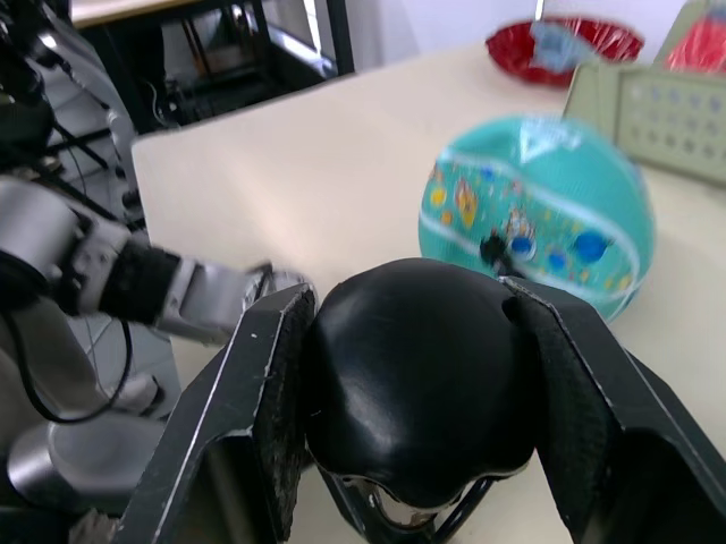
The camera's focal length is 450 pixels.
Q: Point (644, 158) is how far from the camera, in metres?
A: 0.481m or so.
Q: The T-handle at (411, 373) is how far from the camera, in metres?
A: 0.072m or so.
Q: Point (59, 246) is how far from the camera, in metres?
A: 0.274m or so.
